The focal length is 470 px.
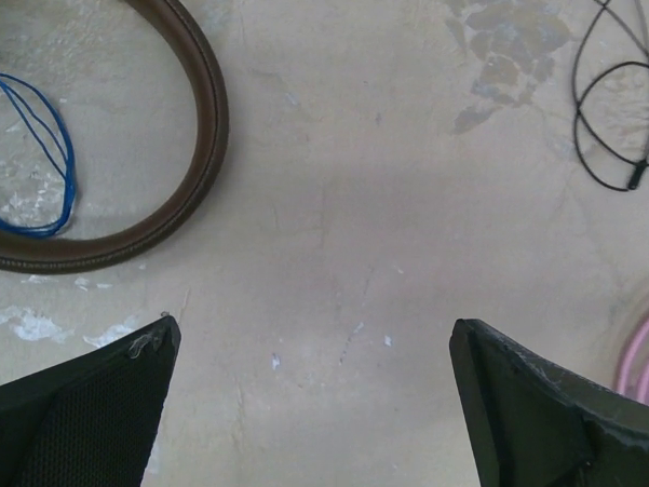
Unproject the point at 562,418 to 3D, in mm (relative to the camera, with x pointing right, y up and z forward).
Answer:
(43, -32, 81)

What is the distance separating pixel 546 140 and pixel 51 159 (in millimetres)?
301

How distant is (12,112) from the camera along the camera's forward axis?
229 millimetres

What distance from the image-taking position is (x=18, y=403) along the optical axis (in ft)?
0.262

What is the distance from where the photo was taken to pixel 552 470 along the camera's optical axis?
0.084 metres

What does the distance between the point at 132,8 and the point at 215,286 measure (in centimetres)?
14.5

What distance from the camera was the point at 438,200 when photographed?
294 mm

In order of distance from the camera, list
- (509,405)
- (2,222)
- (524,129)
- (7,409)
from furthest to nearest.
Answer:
(524,129)
(2,222)
(509,405)
(7,409)

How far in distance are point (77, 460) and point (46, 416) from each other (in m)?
0.015

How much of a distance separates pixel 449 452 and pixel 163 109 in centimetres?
27.8

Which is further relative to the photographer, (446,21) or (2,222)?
(446,21)

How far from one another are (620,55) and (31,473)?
0.404 meters

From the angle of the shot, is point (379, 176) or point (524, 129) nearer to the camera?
point (379, 176)

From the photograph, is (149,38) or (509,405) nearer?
(509,405)

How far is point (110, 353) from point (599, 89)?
356mm

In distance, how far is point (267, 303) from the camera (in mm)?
268

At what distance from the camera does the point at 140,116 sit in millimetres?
244

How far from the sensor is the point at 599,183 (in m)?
0.328

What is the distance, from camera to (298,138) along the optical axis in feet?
0.877

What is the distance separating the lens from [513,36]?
0.302m

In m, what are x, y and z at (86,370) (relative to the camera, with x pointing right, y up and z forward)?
(-0.049, -0.027, 0.098)

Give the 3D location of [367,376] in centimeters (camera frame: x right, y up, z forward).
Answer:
(2.7, -8.3, 28.8)

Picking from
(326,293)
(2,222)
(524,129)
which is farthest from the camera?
(524,129)
